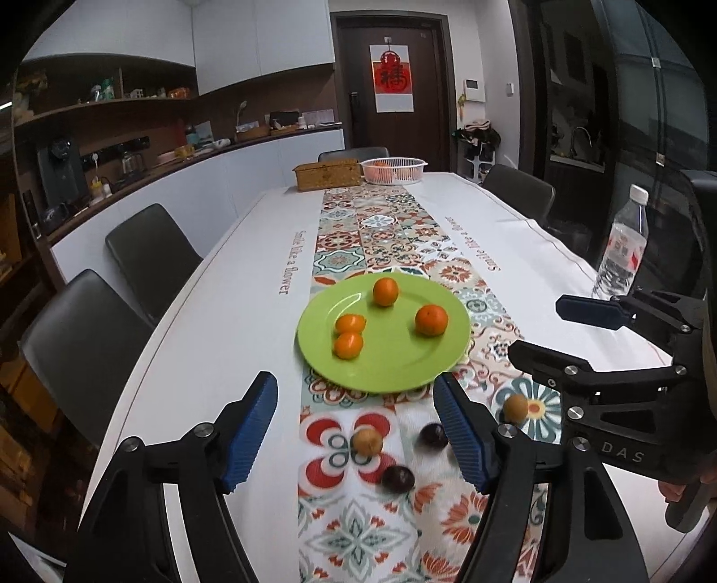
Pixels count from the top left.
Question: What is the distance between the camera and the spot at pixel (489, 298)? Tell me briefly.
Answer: Close to 15.4 inches.

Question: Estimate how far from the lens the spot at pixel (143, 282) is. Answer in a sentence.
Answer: It's about 30.3 inches away.

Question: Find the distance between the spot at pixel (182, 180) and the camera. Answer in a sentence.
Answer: It's about 45.2 inches away.

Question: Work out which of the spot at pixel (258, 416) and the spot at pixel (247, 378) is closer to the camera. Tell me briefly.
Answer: Going with the spot at pixel (258, 416).

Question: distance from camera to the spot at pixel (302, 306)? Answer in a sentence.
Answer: The spot at pixel (302, 306) sits about 16.6 inches away.

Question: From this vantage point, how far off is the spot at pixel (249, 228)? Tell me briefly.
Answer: Around 29.5 inches.

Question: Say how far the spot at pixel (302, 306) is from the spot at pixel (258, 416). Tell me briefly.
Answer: Around 13.0 inches.

